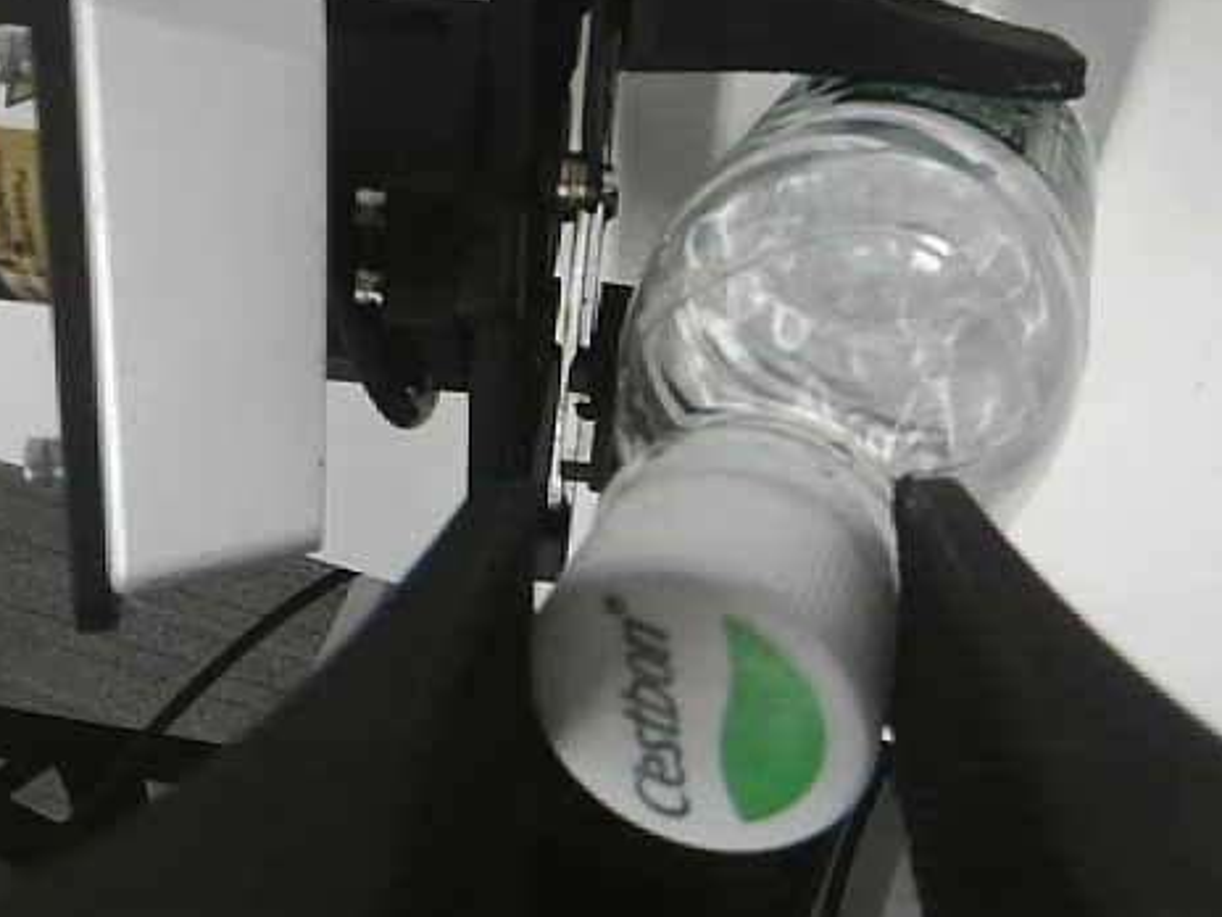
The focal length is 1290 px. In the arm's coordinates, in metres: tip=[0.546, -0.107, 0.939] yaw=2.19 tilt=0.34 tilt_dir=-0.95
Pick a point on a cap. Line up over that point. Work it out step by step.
Cap: at (715, 691)
Where the gripper would land: (720, 582)
Error right in the picture ≈ 0.004 m
Error up in the picture ≈ 0.000 m
Picture right, in the arm's axes = (cos(yaw), sin(yaw)) = (cos(2.19), sin(2.19)) = (-0.580, 0.814)
Picture up, in the arm's axes = (-sin(yaw), cos(yaw)) = (-0.814, -0.580)
Move = error right · picture right + error up · picture up = 0.004 · (-0.580, 0.814) + 0.000 · (-0.814, -0.580) = (-0.002, 0.003) m
New position = tip + move = (0.546, -0.107) + (-0.002, 0.003) = (0.544, -0.104) m
Length of the move = √((-0.002)² + 0.003²) = 0.004 m
Lined up to begin with (within 0.02 m)? 0.004 < 0.02, so yes
